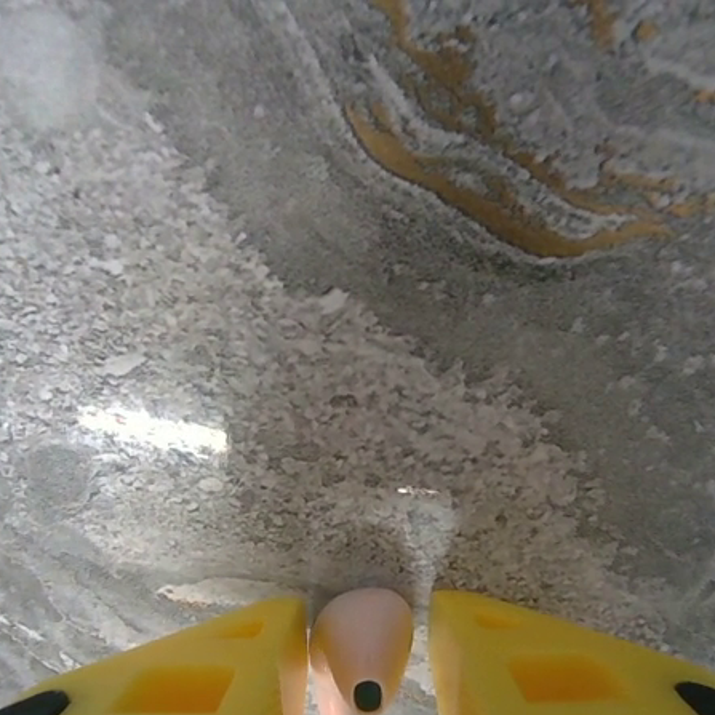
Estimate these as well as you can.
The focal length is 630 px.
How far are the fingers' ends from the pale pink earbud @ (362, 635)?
9 mm
